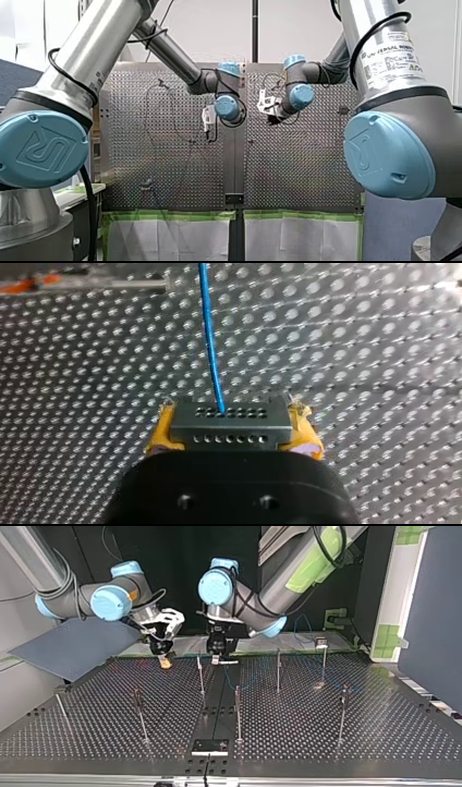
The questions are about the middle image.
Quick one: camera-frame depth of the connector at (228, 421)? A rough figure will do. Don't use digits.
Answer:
twelve centimetres
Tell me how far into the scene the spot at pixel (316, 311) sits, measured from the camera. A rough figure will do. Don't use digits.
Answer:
twenty-nine centimetres
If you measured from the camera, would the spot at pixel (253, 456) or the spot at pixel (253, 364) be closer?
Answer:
the spot at pixel (253, 456)
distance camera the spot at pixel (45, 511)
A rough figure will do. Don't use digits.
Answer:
forty-seven centimetres
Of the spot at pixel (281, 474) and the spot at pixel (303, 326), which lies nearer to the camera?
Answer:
the spot at pixel (281, 474)
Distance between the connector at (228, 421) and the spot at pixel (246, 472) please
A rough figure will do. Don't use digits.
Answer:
four centimetres
